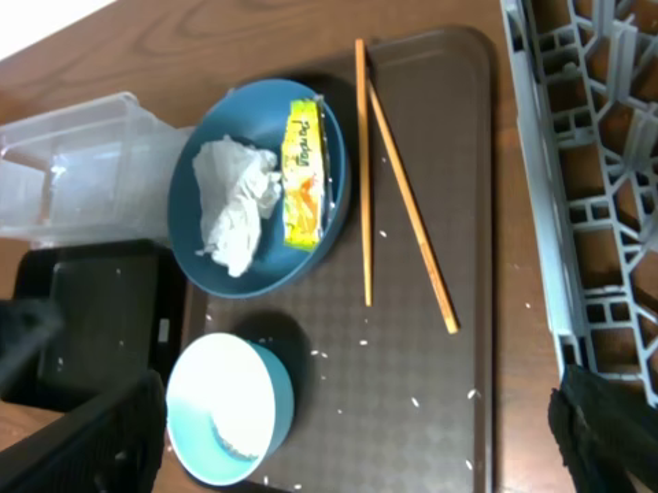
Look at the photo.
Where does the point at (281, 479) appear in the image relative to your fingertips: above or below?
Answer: below
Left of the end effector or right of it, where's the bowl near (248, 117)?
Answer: left
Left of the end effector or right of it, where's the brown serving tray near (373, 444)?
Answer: right
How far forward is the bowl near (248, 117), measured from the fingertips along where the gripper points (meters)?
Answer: 0.38 m
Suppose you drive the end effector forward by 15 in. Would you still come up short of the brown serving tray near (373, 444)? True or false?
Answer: false
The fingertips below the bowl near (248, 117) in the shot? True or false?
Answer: true
